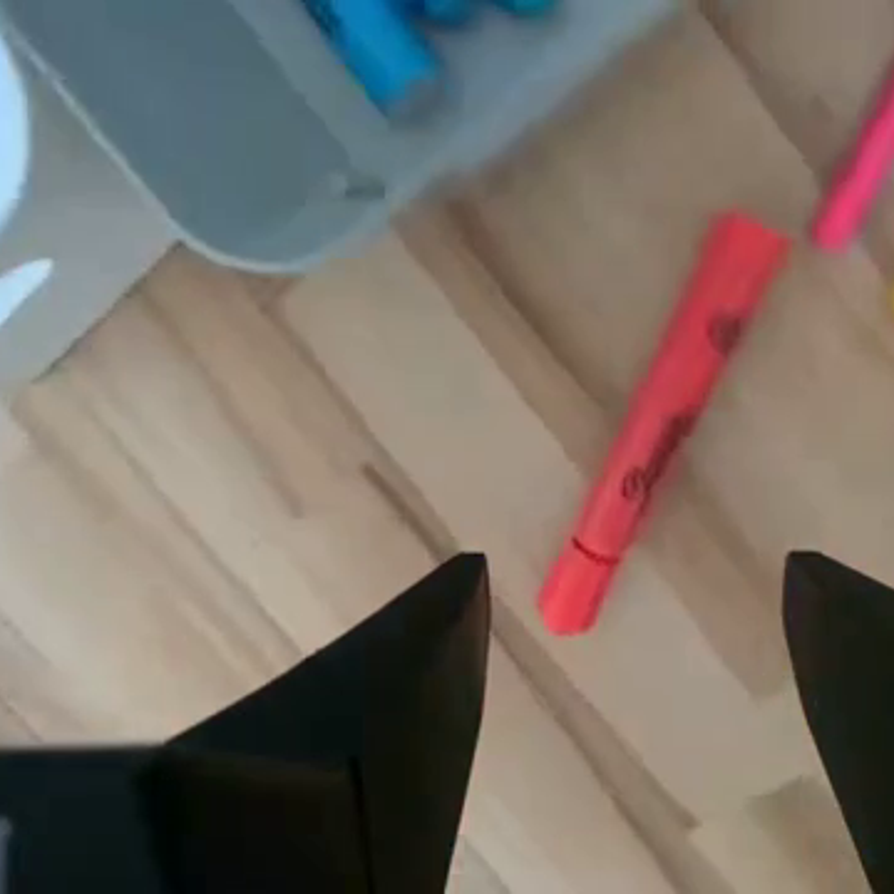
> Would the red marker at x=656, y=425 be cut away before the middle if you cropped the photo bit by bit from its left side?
no
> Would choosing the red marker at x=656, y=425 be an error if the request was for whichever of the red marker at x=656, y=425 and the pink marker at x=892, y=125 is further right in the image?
yes
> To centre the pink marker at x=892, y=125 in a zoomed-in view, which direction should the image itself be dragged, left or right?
left
